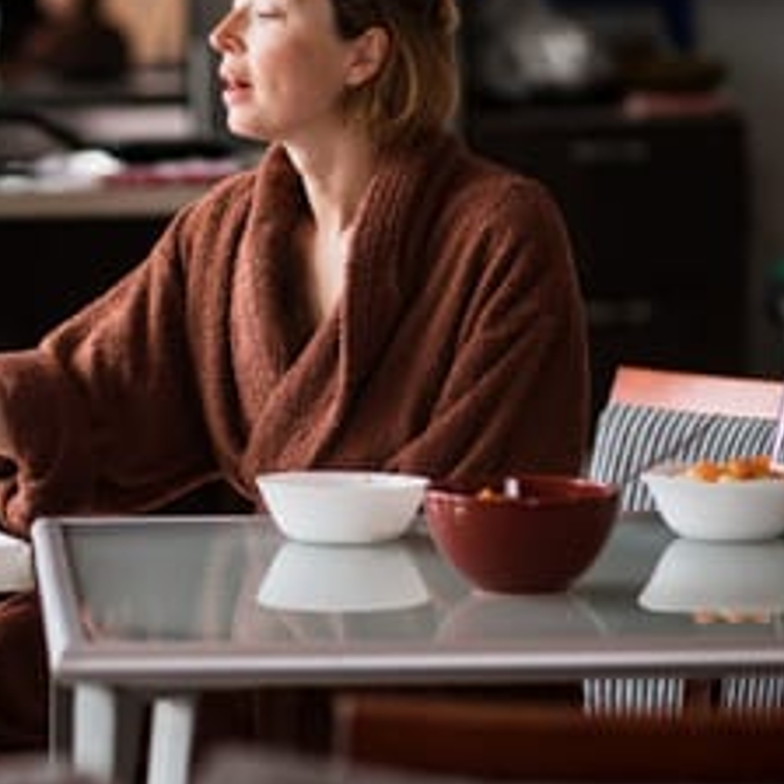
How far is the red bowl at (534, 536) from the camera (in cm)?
218.2
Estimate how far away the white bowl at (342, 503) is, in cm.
241.4
